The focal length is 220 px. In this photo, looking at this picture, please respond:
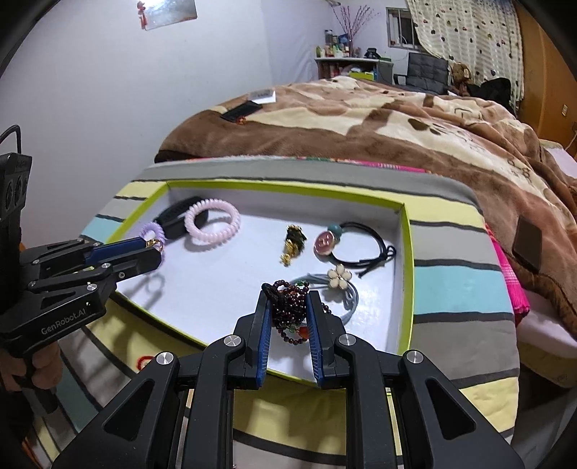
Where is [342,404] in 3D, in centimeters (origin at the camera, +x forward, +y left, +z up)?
(10.2, -3.3, -9.5)

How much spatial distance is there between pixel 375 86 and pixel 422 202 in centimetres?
135.4

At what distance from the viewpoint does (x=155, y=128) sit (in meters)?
1.124

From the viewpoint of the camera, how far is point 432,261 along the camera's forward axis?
160 mm

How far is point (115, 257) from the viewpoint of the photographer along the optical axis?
12.3 cm

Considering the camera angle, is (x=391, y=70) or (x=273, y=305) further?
(x=391, y=70)

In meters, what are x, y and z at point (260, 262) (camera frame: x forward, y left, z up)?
(0.184, 0.022, -0.016)

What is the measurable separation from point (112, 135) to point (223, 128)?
949mm

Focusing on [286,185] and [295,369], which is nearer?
[295,369]

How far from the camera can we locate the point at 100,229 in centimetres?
26.3

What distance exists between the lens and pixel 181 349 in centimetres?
13.5

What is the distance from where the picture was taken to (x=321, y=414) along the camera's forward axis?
9.9 centimetres

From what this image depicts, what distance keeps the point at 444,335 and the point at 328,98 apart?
95.3cm

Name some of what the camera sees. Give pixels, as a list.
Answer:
- grey flower tie [341, 280]
- dark bead bracelet [289, 307]

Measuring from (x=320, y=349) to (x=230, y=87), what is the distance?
1.841m

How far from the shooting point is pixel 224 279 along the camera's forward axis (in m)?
0.175

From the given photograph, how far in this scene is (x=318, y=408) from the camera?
0.102 meters

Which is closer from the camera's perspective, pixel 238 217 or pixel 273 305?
pixel 273 305
